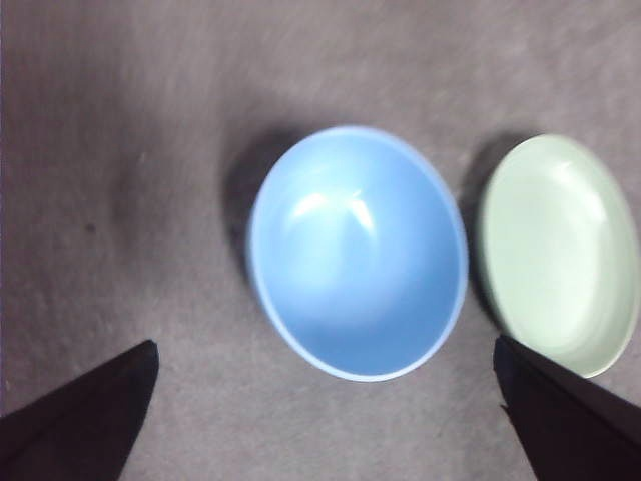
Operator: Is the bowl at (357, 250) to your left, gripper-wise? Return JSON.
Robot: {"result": false}
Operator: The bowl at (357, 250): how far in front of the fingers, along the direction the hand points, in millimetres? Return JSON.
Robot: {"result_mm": 170}
